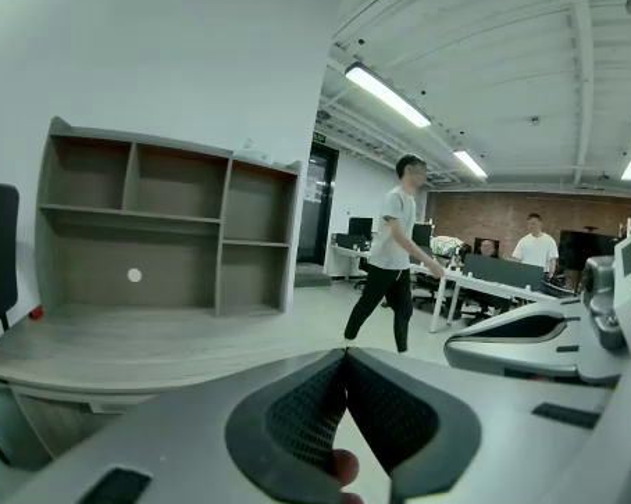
The depth at the spot at pixel column 514, row 339 is 0.1m.
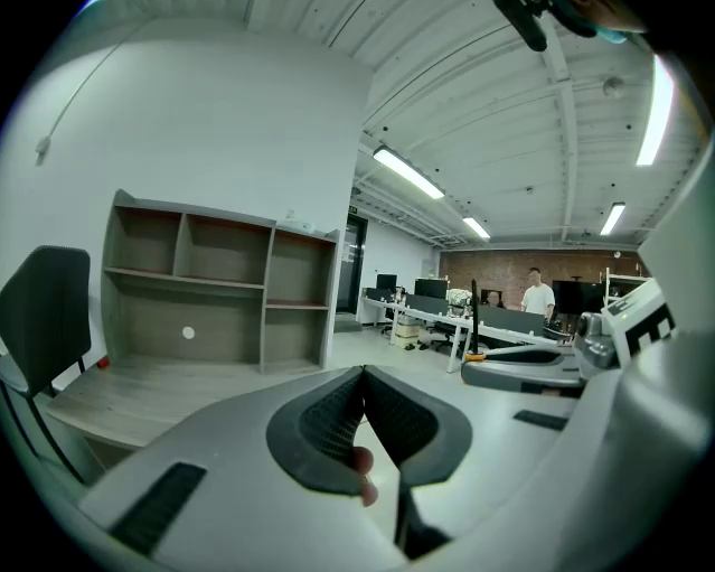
The depth at the spot at pixel column 325, row 333 is 0.7m.
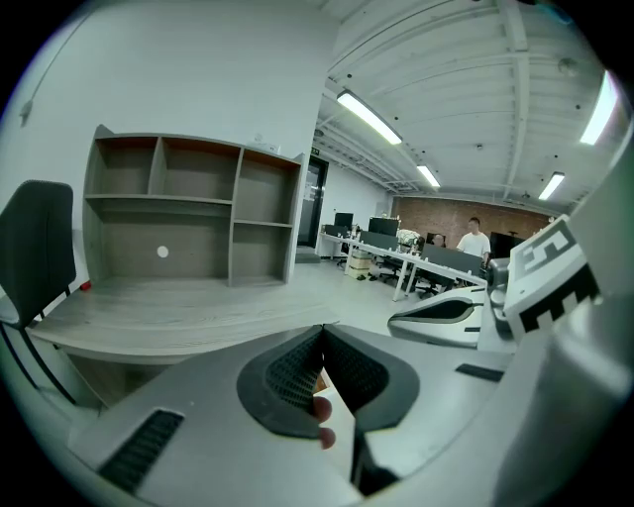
The depth at the spot at pixel column 425, row 198 is 4.2m.
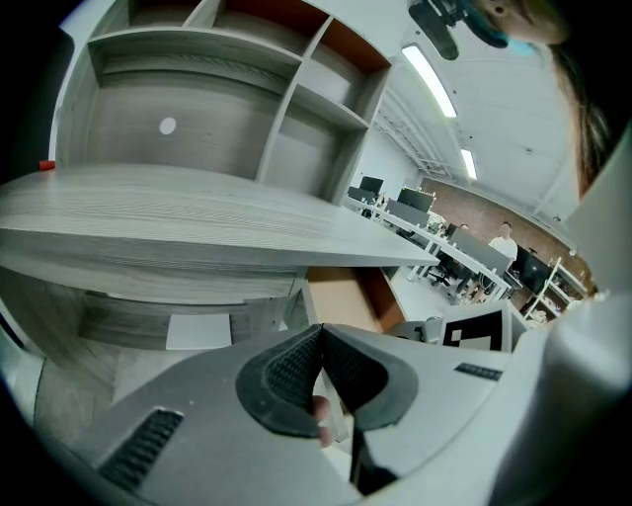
The depth at the spot at pixel column 336, row 201 is 0.5m.
